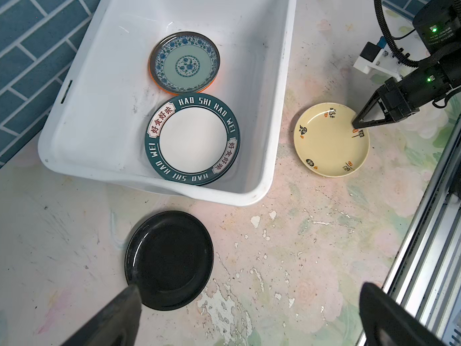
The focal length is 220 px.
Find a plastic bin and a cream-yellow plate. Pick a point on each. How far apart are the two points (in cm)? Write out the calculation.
Plastic bin: at (100, 119), depth ≈ 37.0 cm
Cream-yellow plate: at (330, 142), depth ≈ 47.0 cm
Difference across the image ≈ 41.8 cm
Depth difference = 47.0 − 37.0 = 10.0 cm
Straight-line distance = √(difference across the image² + depth difference²) = √(41.8² + 10.0²) = 43.0 cm
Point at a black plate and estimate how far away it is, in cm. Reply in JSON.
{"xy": [170, 259], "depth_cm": 39.3}
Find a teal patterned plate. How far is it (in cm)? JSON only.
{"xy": [184, 63], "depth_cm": 48.2}
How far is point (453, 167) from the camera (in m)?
0.471
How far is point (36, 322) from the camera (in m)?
0.368
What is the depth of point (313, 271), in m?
0.404
